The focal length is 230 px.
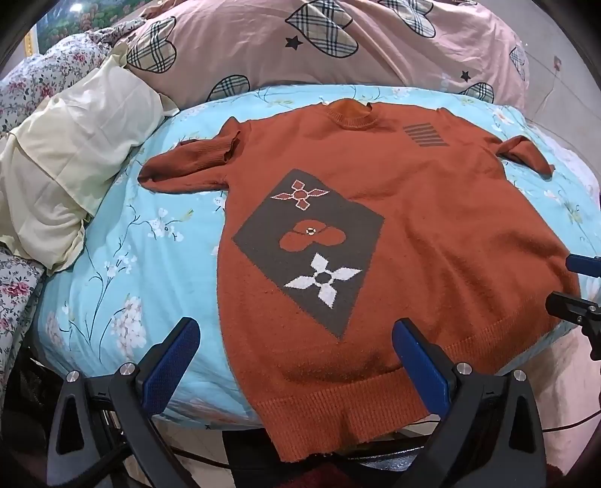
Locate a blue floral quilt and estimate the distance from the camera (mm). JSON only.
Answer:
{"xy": [124, 263], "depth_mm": 258}

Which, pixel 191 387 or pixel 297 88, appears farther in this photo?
pixel 297 88

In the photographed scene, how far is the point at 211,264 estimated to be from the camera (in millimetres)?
244

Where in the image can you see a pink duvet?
(376,53)

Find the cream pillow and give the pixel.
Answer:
(71, 180)

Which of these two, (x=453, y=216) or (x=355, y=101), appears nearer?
(x=453, y=216)

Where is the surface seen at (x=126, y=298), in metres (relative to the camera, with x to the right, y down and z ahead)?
(-0.207, 0.056, 0.224)

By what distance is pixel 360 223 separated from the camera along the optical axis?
263 mm

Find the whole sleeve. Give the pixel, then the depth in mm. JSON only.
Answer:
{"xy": [188, 165], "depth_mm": 358}

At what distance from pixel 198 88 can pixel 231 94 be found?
10.7 cm

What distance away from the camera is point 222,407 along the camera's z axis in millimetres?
184

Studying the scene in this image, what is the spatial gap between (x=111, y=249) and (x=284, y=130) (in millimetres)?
375

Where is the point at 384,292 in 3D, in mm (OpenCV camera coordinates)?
(83, 38, 207)

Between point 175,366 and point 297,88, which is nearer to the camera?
point 175,366

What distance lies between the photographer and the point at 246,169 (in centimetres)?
34.0

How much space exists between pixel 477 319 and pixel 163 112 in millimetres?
844

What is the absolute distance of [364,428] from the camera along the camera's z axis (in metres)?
0.149

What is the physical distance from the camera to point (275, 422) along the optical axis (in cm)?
15.5

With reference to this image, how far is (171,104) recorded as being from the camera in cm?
53.0

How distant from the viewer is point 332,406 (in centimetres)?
16.4

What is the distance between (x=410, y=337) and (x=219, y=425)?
0.245 metres
